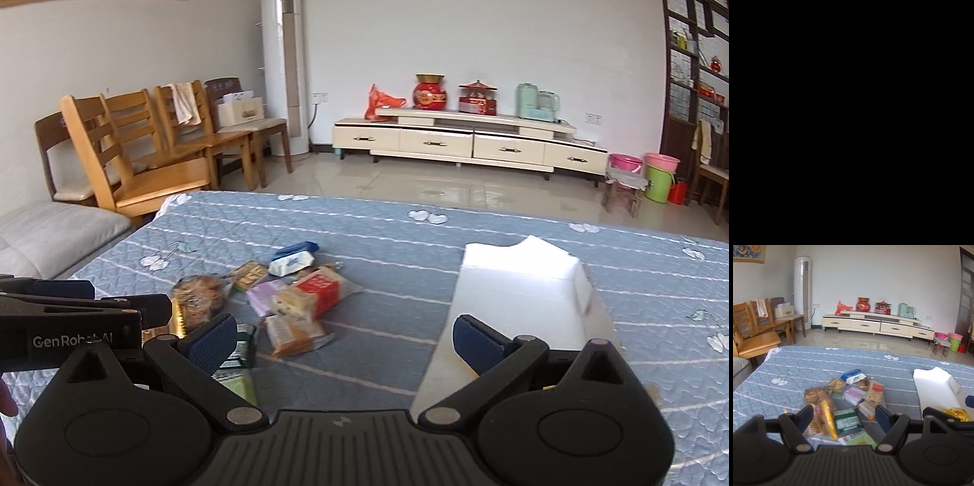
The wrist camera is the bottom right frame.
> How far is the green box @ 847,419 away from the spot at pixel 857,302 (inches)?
102 inches
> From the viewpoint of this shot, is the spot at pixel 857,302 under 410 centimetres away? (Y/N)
Y
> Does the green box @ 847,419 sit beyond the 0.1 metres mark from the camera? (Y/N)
Y
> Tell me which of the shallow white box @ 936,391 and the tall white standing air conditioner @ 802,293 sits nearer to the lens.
the shallow white box
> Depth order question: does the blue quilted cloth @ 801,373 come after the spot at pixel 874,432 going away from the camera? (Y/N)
Y
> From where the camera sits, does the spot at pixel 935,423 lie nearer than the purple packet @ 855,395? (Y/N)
Y
